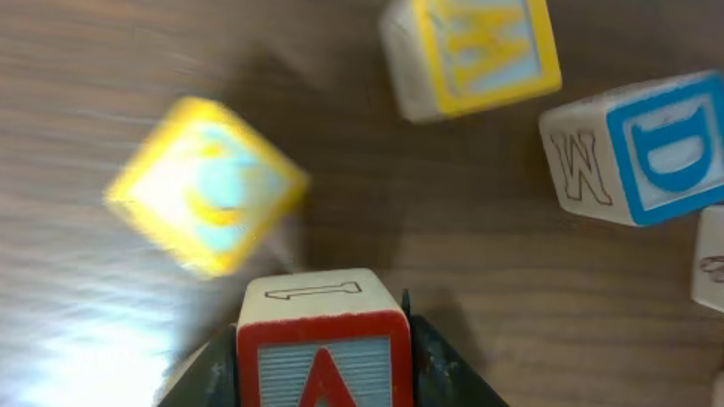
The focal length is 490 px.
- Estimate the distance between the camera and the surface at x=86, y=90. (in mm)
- 126 mm.
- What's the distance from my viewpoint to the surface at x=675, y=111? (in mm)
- 122 mm.
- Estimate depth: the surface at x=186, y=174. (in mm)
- 104 mm.
